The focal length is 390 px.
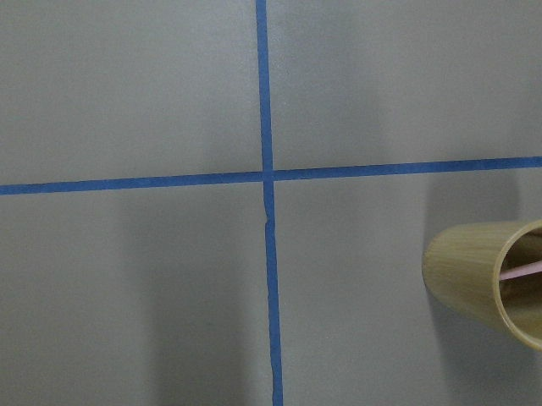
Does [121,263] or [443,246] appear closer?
[443,246]

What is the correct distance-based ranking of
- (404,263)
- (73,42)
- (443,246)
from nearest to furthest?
(443,246) → (404,263) → (73,42)

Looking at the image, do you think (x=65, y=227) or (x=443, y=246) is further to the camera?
(x=65, y=227)

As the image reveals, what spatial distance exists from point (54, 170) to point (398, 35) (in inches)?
14.28

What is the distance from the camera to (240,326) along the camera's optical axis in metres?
0.372

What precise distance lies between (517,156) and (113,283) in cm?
40.5

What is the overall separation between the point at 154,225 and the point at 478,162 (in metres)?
0.315

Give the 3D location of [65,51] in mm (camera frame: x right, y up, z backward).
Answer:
(-208, 152, -393)

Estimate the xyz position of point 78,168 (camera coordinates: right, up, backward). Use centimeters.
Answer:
(-19.1, 3.3, -38.6)

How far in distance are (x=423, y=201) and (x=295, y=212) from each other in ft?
0.401

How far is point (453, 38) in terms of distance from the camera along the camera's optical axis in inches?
14.91

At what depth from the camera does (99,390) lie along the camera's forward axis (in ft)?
1.228

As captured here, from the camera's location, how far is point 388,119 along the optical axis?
377 millimetres

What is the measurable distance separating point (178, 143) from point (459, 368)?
1.117 feet

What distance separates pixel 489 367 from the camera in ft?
1.185

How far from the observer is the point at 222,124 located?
38.3 centimetres

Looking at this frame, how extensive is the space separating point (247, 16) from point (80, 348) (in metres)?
0.363

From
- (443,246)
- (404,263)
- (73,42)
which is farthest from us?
(73,42)

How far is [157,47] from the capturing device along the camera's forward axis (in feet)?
1.278

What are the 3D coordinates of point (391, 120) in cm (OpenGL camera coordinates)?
(11.5, 7.8, -37.7)

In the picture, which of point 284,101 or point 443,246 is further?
point 284,101

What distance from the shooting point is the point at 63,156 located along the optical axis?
387mm

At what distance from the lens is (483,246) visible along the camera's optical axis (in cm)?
26.8
